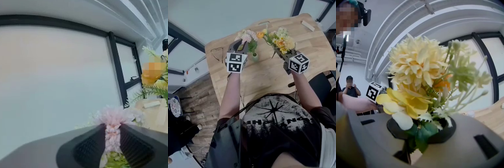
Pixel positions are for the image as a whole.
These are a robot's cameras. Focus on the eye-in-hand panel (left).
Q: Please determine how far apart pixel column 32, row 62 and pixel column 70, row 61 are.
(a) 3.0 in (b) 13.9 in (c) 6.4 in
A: b
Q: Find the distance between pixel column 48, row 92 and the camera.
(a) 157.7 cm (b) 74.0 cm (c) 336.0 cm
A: b
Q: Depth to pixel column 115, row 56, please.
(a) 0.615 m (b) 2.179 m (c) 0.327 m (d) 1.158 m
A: d
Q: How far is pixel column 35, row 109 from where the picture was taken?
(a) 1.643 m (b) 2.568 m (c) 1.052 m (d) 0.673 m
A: d
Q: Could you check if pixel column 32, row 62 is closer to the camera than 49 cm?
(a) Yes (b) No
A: b
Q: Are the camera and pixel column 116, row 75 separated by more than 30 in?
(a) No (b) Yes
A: b
